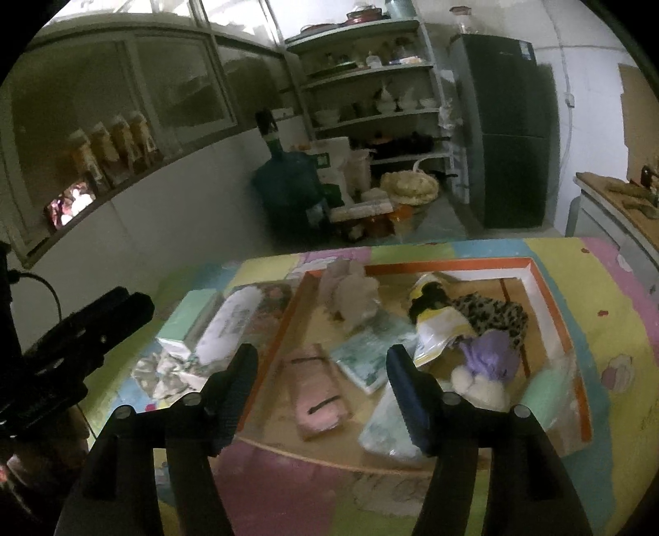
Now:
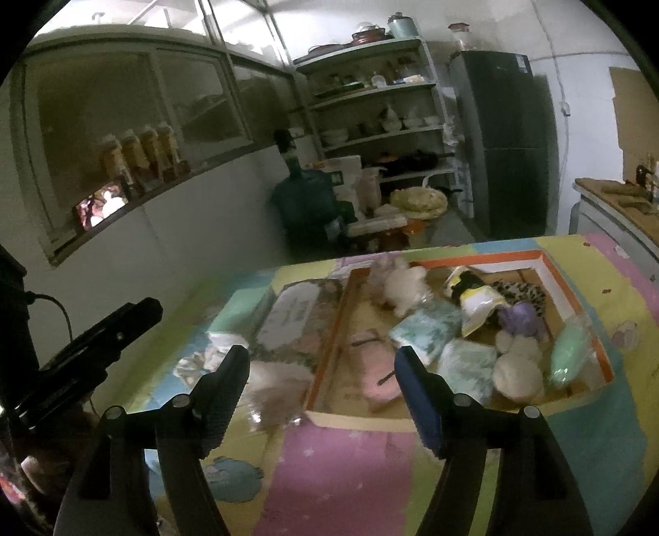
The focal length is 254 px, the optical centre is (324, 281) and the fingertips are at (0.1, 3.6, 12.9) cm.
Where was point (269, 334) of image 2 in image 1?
[206, 346]
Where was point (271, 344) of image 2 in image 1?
[205, 357]
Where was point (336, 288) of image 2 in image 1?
[283, 295]
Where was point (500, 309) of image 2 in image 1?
[462, 339]
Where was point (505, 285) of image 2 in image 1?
[479, 302]
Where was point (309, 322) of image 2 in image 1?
[245, 336]
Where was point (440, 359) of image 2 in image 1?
[383, 392]
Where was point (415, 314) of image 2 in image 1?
[363, 333]
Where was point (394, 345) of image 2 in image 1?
[336, 367]
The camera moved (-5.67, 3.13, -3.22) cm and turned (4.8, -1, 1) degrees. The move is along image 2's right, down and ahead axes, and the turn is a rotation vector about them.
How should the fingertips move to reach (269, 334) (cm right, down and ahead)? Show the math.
Match in image 1: (206, 346)
Lens distortion: too large to triangulate
Depth by eye ~ 26.3 cm
Right of the camera ~ -5.8 cm
Down from the camera ~ 5.6 cm
From the fingertips = (right, down, depth) - fingertips = (-5.8, 5.6, 26.3) - (0.1, 3.6, 12.9) = (-5.9, 2.0, 13.4) cm
Would closing now pinch that exact spot? no
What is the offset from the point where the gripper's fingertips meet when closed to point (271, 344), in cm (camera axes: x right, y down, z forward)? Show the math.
Match in image 1: (205, 357)
Lens distortion: too large to triangulate
Depth by eye ~ 25.1 cm
Right of the camera ~ -5.4 cm
Down from the camera ~ 6.4 cm
From the fingertips = (right, down, depth) - fingertips = (-5.4, 6.4, 25.1) - (0.1, 3.6, 12.9) = (-5.5, 2.8, 12.2) cm
Would closing now pinch that exact spot? no
